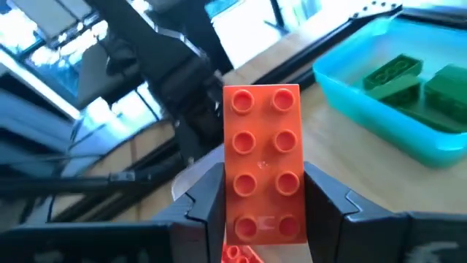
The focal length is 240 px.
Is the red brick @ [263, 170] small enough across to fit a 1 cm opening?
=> no
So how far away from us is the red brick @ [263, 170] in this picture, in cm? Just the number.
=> 9.0
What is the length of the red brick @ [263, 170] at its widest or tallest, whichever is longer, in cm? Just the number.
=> 6.0
